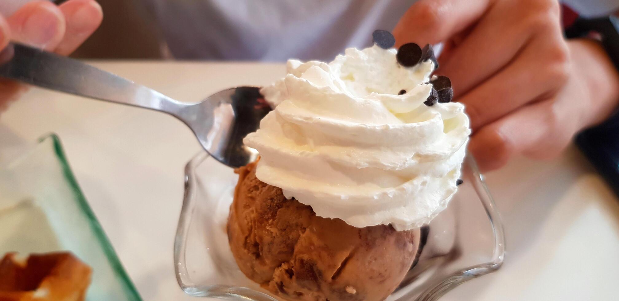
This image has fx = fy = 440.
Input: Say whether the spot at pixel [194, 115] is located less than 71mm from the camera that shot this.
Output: No
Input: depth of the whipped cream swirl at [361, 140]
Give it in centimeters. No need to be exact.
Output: ~12cm
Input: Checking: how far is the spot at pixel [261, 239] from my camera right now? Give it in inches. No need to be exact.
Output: ~5in
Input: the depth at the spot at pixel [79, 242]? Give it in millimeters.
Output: ~173mm
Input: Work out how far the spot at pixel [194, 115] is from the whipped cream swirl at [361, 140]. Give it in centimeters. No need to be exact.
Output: ~8cm
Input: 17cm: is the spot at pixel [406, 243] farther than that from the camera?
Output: No
